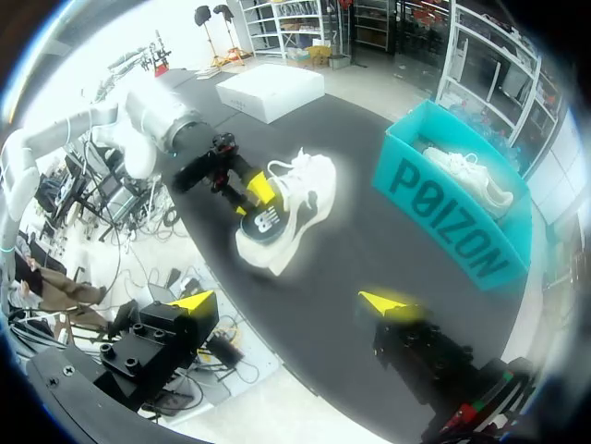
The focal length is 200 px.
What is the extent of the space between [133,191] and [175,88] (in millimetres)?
1086

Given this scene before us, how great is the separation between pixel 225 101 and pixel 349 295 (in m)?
0.86

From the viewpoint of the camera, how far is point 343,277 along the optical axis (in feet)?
1.15

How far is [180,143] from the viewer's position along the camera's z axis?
25.2cm

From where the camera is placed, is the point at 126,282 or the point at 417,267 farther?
the point at 126,282

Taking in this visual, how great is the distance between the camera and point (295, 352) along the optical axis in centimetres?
30.0

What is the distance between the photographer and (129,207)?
58.87 inches

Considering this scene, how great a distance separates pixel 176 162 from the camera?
232 millimetres

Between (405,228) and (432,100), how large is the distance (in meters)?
3.02

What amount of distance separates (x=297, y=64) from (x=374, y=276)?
3.33 metres

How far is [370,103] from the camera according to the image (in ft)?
6.26

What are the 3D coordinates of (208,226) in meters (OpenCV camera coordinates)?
(-0.197, 0.004, 0.445)

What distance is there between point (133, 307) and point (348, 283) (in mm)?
1148

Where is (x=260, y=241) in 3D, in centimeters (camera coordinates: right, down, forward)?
(-4.4, 2.7, 29.9)

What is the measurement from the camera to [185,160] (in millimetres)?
234

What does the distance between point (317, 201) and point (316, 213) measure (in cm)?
2.4

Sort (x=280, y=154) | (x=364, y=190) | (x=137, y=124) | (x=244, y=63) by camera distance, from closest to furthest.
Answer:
1. (x=137, y=124)
2. (x=364, y=190)
3. (x=280, y=154)
4. (x=244, y=63)

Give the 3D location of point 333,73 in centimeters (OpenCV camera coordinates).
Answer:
(72.3, -245.7, 242.8)

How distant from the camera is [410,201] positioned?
352mm

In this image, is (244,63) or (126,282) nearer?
(126,282)

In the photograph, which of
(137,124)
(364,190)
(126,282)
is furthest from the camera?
(126,282)

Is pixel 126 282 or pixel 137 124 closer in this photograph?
pixel 137 124

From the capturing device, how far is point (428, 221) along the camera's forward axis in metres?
0.34
